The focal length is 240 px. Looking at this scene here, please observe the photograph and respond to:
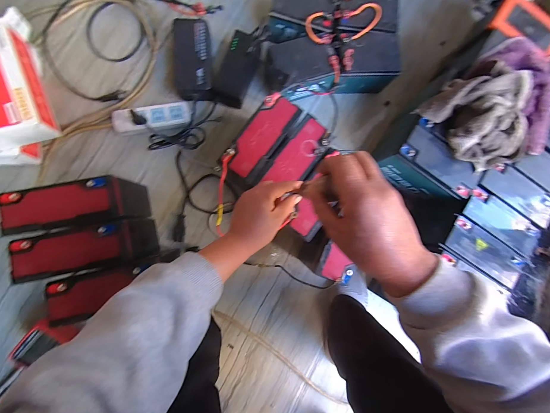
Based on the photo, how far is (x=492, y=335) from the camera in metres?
0.19

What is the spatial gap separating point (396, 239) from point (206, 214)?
460mm

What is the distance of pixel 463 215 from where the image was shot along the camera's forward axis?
48.6 cm

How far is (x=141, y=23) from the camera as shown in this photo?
23.00 inches

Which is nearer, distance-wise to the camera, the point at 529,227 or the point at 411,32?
the point at 529,227

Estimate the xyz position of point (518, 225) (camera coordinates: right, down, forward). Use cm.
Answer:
(51.0, 4.0, 49.5)

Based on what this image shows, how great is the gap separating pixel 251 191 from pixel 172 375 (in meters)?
0.22

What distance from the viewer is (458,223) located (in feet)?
1.58

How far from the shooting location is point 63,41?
21.68 inches

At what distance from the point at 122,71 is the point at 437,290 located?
74.2 centimetres

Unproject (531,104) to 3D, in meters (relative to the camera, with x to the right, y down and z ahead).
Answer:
(0.489, -0.193, 0.451)

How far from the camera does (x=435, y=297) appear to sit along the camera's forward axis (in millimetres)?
201

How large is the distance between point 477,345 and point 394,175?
1.413 feet

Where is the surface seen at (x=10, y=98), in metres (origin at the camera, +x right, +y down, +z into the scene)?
(-0.482, -0.196, 0.431)

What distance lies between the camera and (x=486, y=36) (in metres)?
0.49

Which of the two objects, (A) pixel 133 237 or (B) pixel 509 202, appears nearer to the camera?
(A) pixel 133 237

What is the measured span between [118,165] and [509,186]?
0.88m

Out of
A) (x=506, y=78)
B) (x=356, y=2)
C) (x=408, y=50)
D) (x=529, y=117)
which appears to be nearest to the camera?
(x=506, y=78)

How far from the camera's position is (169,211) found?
0.57 meters

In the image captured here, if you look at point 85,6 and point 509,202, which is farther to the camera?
point 85,6

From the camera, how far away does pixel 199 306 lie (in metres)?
0.25

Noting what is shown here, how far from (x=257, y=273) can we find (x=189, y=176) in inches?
11.42

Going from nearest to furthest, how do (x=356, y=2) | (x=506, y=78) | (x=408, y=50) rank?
1. (x=506, y=78)
2. (x=356, y=2)
3. (x=408, y=50)
